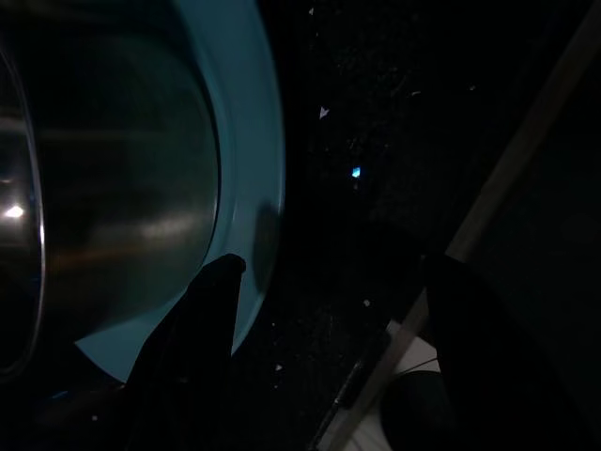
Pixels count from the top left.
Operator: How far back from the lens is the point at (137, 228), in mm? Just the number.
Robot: 114
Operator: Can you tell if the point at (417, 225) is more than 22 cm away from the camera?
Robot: No.
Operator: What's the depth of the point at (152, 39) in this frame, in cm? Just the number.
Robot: 12.2
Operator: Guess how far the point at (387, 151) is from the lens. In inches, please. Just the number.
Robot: 4.4
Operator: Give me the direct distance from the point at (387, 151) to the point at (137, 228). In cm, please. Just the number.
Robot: 7.8
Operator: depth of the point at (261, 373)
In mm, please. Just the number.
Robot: 159
